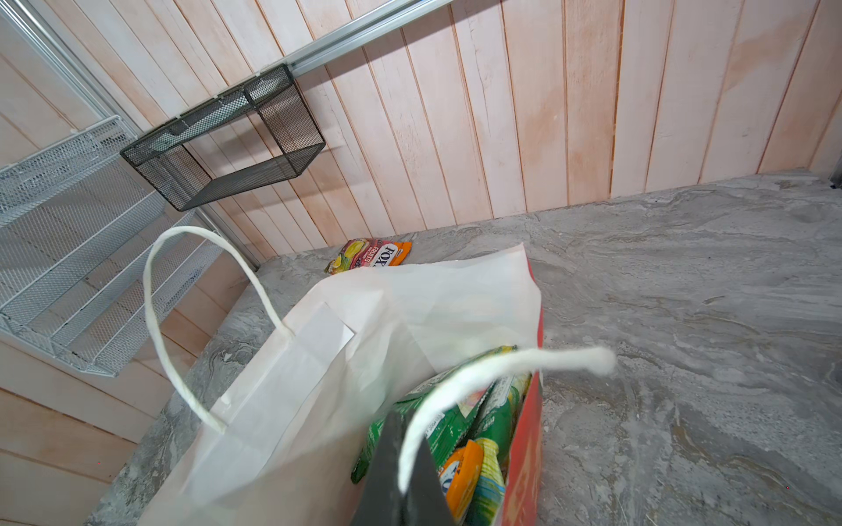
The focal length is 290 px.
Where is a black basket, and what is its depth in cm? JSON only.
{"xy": [267, 94], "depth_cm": 43.8}
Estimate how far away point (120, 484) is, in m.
0.52
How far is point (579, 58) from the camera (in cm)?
41.4
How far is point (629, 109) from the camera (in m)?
0.44
